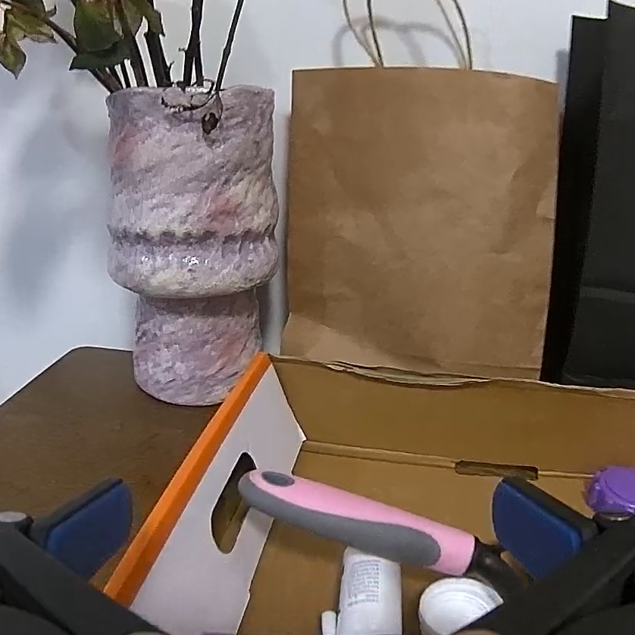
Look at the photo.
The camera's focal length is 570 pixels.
1. A person facing toward the camera: which side of the purple lid seen at (617, 488) is the purple vase seen at (192, 198) on for them, left or right?
right
2. Would turning the camera left swing it away from or toward the brown paper bag seen at (420, 177)?
away from
3. Suppose the purple vase seen at (192, 198) gets flicked horizontally so it leaves the picture as soon as possible. Does it go left or right?
left
